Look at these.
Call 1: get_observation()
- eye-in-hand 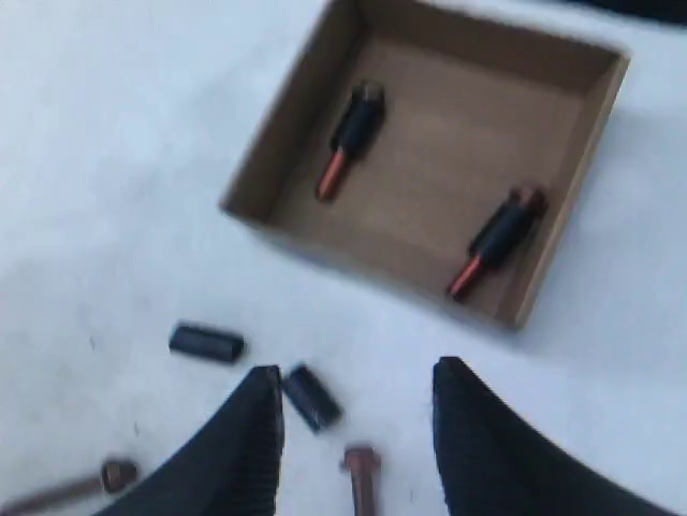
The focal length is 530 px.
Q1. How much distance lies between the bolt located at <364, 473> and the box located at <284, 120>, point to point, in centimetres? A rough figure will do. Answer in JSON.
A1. {"result_cm": 17}

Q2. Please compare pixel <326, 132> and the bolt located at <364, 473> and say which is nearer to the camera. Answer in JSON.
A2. {"result": "bolt located at <364, 473>"}

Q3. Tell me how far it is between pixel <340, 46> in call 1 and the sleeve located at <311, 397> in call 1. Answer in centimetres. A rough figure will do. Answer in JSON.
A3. {"result_cm": 17}

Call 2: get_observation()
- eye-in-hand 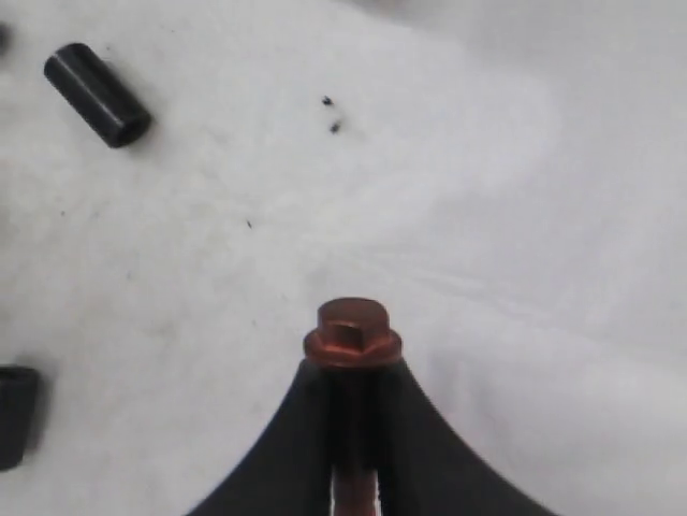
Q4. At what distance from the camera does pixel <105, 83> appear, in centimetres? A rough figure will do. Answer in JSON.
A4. {"result_cm": 18}

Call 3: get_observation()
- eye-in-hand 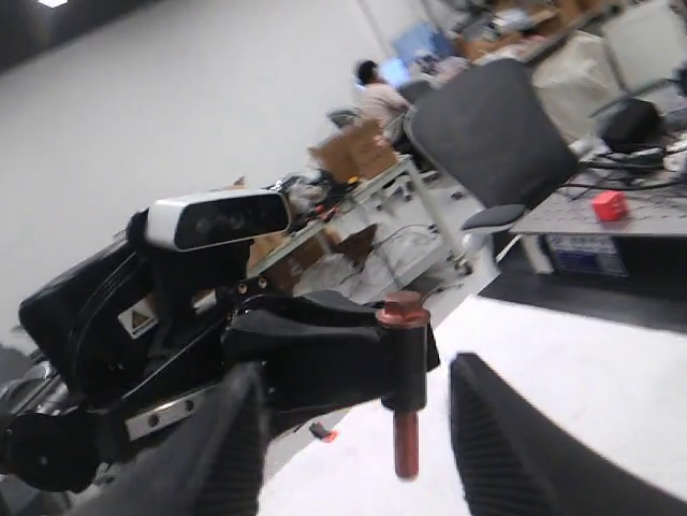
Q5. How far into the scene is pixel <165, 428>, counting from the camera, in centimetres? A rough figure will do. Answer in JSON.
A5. {"result_cm": 21}

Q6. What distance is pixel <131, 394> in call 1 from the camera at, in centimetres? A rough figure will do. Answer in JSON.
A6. {"result_cm": 26}

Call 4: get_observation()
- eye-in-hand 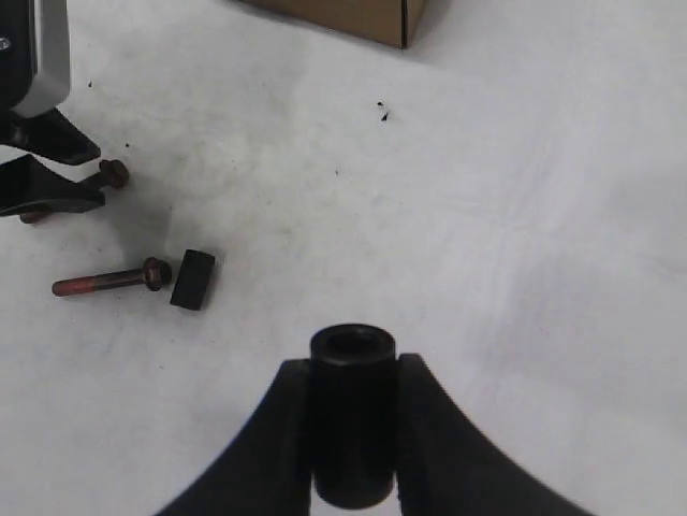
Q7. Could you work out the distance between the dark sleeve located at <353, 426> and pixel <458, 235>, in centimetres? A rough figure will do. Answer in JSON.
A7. {"result_cm": 22}

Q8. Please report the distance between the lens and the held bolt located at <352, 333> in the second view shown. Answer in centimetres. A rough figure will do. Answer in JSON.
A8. {"result_cm": 10}

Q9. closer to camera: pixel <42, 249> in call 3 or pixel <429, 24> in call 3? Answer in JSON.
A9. {"result": "pixel <42, 249> in call 3"}

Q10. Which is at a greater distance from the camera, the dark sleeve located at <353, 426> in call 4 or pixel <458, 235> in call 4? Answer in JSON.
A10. {"result": "pixel <458, 235> in call 4"}

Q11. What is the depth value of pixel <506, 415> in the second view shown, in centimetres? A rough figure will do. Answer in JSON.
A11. {"result_cm": 19}

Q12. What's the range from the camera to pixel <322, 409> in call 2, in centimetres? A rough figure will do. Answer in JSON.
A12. {"result_cm": 9}

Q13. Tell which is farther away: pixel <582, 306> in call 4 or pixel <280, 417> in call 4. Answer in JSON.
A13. {"result": "pixel <582, 306> in call 4"}

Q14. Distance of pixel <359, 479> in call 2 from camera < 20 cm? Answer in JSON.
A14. {"result": true}

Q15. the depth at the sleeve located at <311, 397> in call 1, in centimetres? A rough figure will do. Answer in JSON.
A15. {"result_cm": 24}

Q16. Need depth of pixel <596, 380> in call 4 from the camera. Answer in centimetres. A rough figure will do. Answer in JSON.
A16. {"result_cm": 28}

